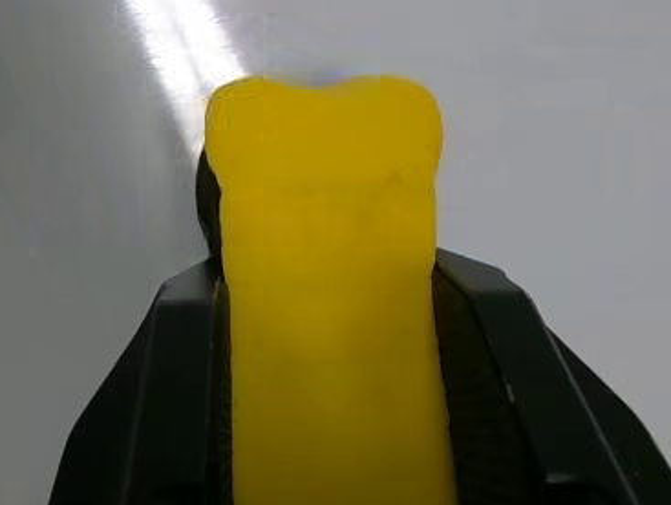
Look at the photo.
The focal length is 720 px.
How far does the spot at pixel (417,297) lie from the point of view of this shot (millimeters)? 89 millimeters from the camera.
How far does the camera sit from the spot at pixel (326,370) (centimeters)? I'd say 8.4 centimeters.
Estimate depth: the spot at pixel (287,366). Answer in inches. It's roughly 3.3 inches from the lens.
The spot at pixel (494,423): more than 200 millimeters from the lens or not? no
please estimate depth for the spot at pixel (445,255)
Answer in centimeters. Around 9.9 centimeters.
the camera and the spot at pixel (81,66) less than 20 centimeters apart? yes
